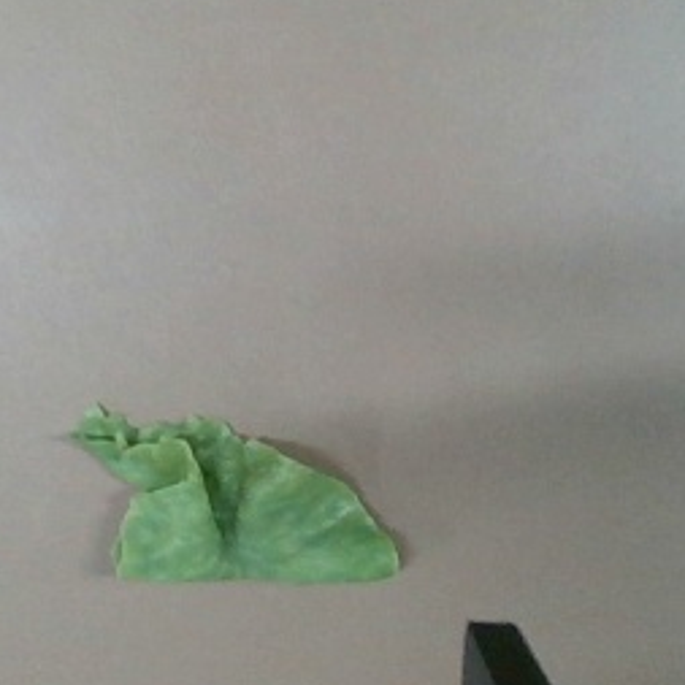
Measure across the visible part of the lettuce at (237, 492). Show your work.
Physical size: about 6.3 cm
Endpoints: (228, 581), (243, 436)
Apparent size = sqrt((243 - 228)^2 + (581 - 436)^2) = 146 px
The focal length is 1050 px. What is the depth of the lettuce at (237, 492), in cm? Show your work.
Depth = focal length * physical size / apparent size = 1050 * 6.3 / 146 = 45.3 cm
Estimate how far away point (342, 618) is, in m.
0.454
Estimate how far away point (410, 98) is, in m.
0.448
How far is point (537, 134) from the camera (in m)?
0.447
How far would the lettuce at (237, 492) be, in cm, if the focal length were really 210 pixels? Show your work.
Depth = focal length * physical size / apparent size = 210 * 6.3 / 146 = 9.1 cm
